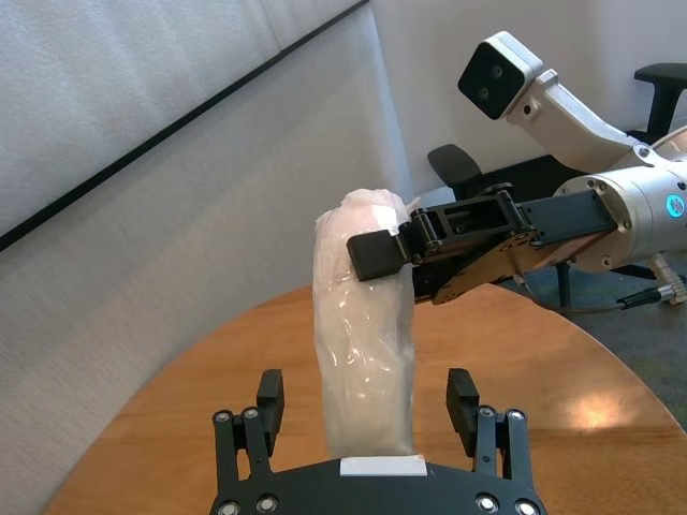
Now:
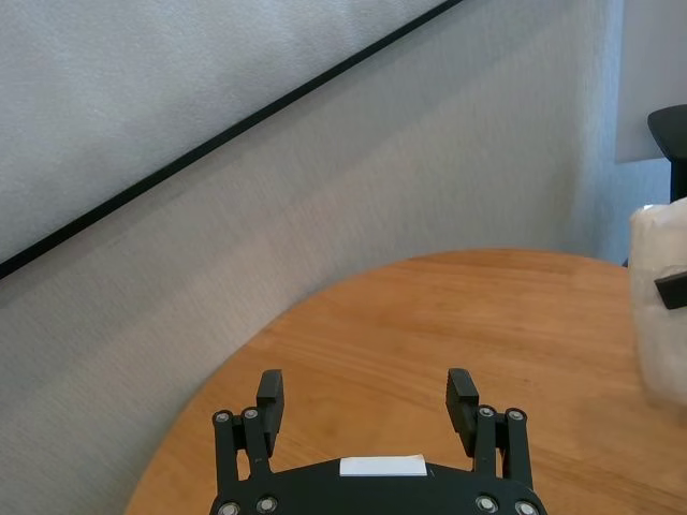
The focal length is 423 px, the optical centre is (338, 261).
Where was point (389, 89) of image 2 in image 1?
[204, 157]
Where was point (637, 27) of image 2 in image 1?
[400, 90]
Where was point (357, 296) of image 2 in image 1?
[212, 354]
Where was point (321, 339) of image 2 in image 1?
[182, 406]
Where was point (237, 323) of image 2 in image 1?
[84, 416]
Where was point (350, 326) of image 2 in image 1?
[209, 384]
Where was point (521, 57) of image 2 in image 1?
[317, 119]
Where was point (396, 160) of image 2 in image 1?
[225, 220]
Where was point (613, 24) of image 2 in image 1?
[383, 89]
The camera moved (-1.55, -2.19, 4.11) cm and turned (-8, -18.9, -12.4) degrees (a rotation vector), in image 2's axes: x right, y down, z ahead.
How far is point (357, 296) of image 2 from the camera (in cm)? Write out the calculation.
Same point in image 1: (212, 354)
Lens distortion: small
With the camera's turn undone = (212, 354) rotated by (8, 18.9, 12.4) degrees = (346, 278)
Disparity in y = 278 - 296 = -18 px
Pixels from centre = 278 - 261 = 17 px
Depth = (focal length · move down - pixels from centre · move ahead) / disparity = (423 · (-2.19) - 17 · 4.11) / (-18) = (-926.37 - 69.87) / (-18) = -996.24 / (-18) = 55.3 cm
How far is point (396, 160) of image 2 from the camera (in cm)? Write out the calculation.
Same point in image 1: (225, 220)
Lens distortion: small
With the camera's turn undone = (225, 220) rotated by (8, 18.9, 12.4) degrees = (383, 153)
Disparity in x = 383 - 396 = -13 px
Pixels from centre = 383 - 338 = 45 px
Depth = (focal length · move right - pixels from centre · move ahead) / disparity = (423 · (-1.55) - 45 · 4.11) / (-13) = (-655.65 - 184.95) / (-13) = -840.6 / (-13) = 64.7 cm
